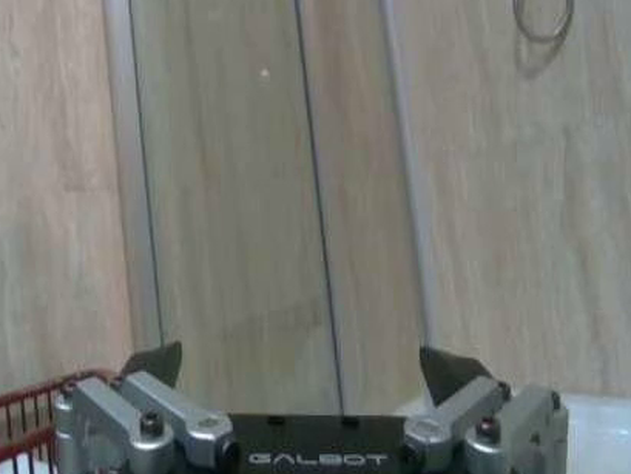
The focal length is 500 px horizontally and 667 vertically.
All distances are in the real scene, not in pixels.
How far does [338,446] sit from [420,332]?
1233 millimetres

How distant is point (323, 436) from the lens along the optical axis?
13.9 cm

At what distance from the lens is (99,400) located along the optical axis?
0.145m

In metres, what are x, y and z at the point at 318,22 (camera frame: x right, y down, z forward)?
(0.006, -0.378, 1.159)

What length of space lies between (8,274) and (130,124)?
0.240 m

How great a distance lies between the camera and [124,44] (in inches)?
30.24

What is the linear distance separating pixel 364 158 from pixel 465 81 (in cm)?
29.9

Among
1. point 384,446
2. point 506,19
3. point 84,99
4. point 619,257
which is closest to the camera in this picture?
point 384,446

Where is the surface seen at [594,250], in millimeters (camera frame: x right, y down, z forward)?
(596, 20, 1125)

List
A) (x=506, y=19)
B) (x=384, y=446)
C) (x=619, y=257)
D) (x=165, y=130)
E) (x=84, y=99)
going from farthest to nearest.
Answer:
(x=506, y=19), (x=619, y=257), (x=165, y=130), (x=84, y=99), (x=384, y=446)

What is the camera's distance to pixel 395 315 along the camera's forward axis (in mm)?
1271

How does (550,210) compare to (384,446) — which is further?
(550,210)

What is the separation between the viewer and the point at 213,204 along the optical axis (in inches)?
34.20

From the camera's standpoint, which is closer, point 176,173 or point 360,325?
point 176,173

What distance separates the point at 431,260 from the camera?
134.6 centimetres

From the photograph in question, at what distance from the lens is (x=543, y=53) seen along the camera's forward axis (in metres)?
1.173

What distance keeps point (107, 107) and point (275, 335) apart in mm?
411

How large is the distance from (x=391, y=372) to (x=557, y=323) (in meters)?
0.378

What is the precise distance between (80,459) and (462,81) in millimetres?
1264

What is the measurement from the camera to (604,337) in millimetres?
1119

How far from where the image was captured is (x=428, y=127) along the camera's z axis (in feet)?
4.410

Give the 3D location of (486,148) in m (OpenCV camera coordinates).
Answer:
(0.417, -0.164, 1.255)

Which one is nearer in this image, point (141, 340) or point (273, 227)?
point (141, 340)
